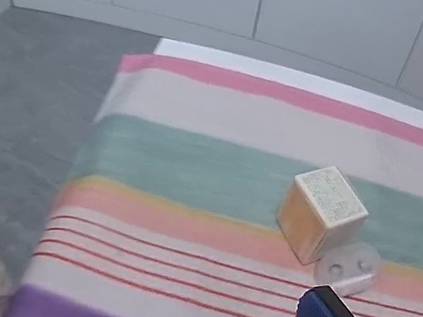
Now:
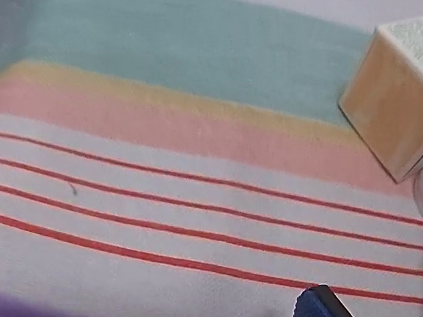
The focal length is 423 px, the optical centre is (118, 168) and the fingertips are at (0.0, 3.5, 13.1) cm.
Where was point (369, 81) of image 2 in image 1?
[290, 206]
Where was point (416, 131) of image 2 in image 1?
[310, 238]
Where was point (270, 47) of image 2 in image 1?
[243, 178]
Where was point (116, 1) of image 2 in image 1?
[152, 138]
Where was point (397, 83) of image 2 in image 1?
[302, 210]
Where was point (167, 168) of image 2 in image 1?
[168, 246]
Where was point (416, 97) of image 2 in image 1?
[310, 218]
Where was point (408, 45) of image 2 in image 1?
[311, 188]
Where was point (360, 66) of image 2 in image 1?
[286, 197]
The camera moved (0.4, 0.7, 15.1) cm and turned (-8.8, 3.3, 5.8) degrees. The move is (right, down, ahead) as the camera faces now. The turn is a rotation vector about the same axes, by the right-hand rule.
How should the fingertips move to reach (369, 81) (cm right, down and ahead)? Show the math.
In image 1: (290, 206)
Lens distortion: too large to triangulate
Depth by eye: about 16.0 cm
Right of the camera: about 11.1 cm
Down from the camera: about -3.9 cm
From the fingertips = (right, down, depth) - fingertips = (11.1, -3.9, 16.0) - (0.0, 3.5, 13.1) = (11.1, -7.4, 2.9) cm
Between the fingers? no
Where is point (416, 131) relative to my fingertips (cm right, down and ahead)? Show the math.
In image 1: (310, 238)
Lens distortion: too large to triangulate
Depth by eye: about 14.0 cm
Right of the camera: about 12.1 cm
Down from the camera: about -1.5 cm
From the fingertips = (right, down, depth) - fingertips = (12.1, -1.5, 14.0) - (0.0, 3.5, 13.1) = (12.1, -5.0, 0.9) cm
Between the fingers? no
